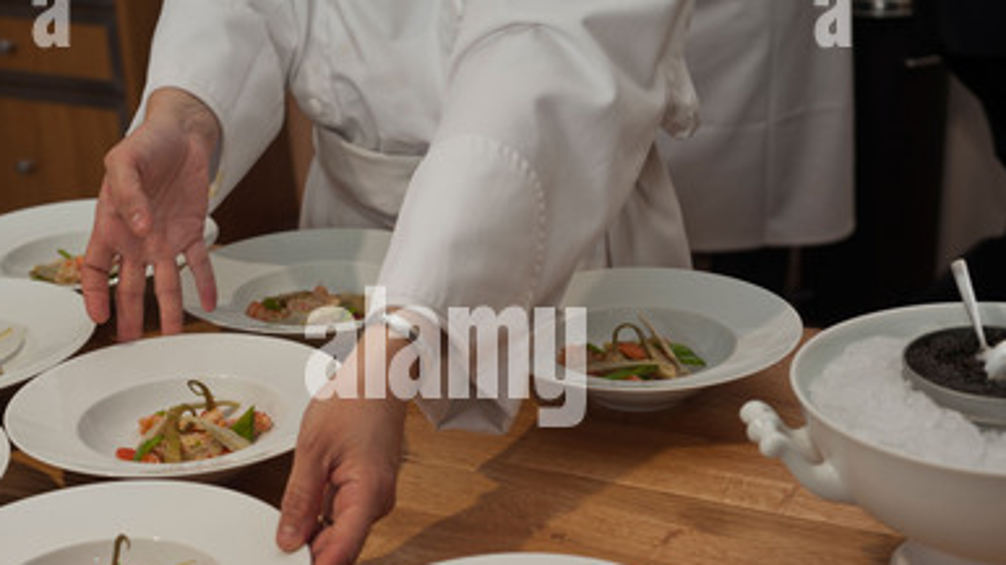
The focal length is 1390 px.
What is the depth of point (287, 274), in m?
1.908
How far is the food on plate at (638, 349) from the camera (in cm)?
148.9
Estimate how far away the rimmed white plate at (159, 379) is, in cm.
153.4
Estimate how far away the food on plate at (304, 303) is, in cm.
178.4
